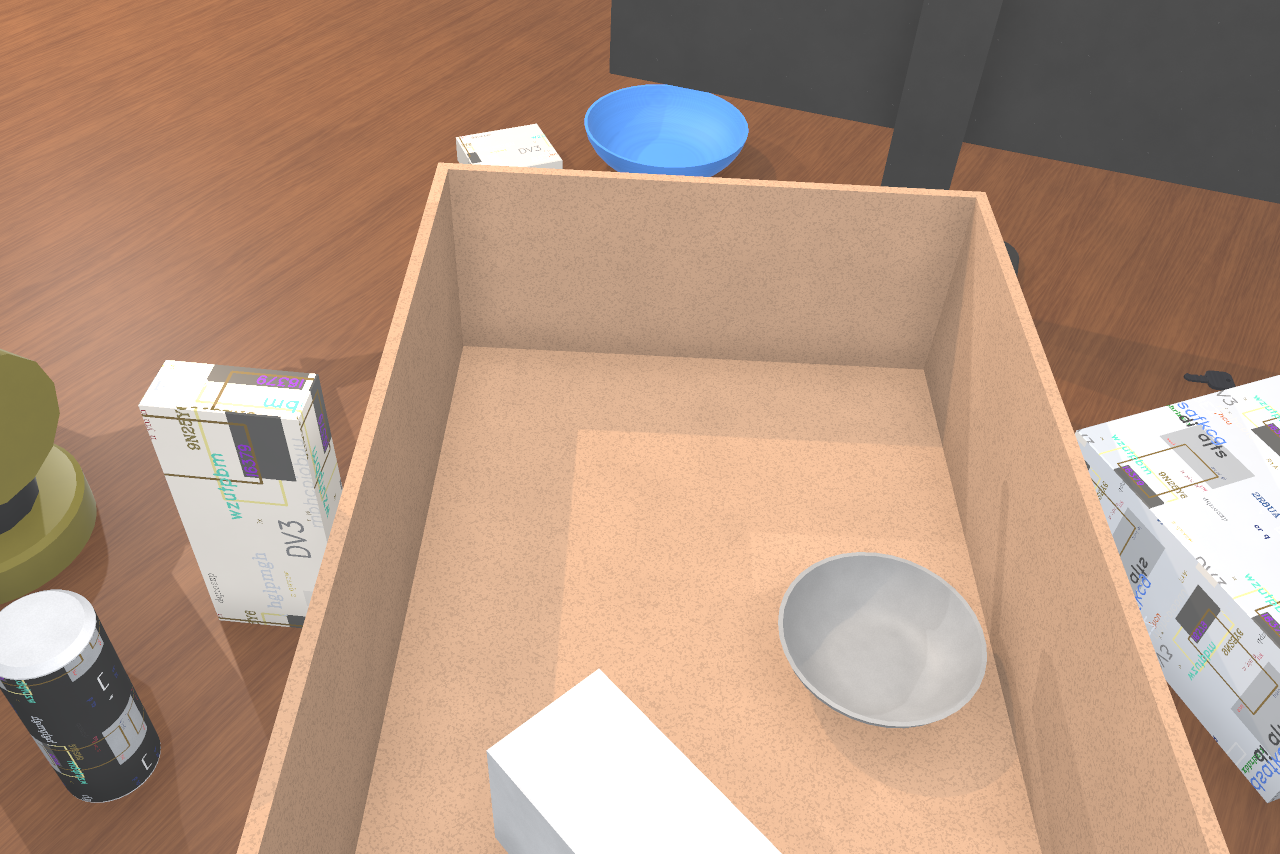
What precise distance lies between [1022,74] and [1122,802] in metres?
0.560

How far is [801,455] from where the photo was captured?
0.834 metres

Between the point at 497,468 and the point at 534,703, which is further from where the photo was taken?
the point at 497,468

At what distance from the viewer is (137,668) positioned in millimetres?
679

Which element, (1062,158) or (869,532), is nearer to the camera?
(869,532)

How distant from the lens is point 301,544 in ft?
2.109

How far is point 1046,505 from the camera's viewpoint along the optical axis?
637 millimetres

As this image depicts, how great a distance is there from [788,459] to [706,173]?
0.358m

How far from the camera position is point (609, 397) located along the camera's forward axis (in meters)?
0.870

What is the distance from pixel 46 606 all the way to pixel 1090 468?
0.628 metres

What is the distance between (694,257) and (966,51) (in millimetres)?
255

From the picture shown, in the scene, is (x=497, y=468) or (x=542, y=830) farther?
(x=497, y=468)

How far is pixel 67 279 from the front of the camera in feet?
3.110

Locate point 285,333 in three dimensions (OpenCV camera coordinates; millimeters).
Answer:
(-295, -78, 911)

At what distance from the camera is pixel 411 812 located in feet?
2.027

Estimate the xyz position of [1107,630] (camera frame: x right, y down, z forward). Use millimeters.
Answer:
(235, 102, 550)

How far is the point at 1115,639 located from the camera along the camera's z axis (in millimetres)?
541
